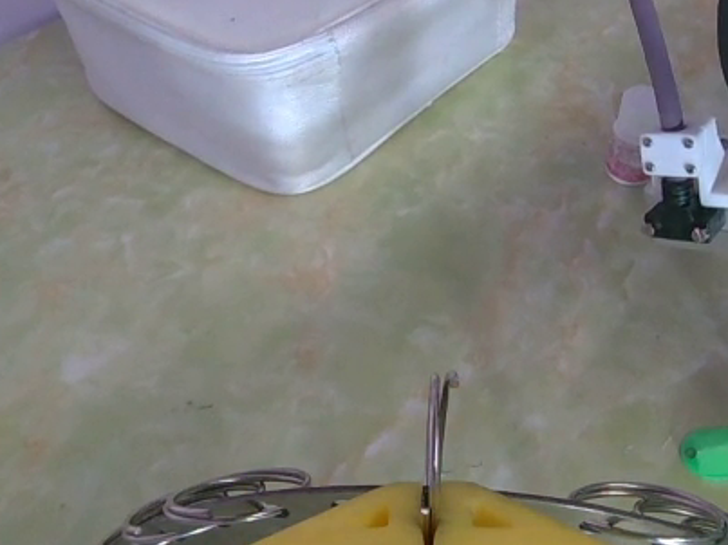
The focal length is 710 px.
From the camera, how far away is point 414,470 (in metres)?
0.295

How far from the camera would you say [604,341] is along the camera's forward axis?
0.328 m

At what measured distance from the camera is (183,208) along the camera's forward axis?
1.362ft

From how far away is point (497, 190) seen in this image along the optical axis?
0.404 meters

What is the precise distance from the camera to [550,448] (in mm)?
295

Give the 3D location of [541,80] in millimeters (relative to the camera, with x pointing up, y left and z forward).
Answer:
(131, -121, 473)

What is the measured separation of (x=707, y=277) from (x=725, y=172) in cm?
13.1

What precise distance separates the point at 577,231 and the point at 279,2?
202mm

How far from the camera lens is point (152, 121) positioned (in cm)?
44.6

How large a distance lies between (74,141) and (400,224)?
0.742 feet

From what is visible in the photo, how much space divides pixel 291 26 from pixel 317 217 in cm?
10.3

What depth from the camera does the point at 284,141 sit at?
15.22 inches

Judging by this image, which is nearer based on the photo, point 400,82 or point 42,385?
point 42,385

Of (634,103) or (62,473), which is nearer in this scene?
(62,473)

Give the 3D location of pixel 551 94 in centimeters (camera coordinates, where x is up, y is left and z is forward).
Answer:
(11.8, -12.5, 46.1)

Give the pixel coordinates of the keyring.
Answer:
(439, 437)

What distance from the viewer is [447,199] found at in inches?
15.80

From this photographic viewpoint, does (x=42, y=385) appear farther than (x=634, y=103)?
No
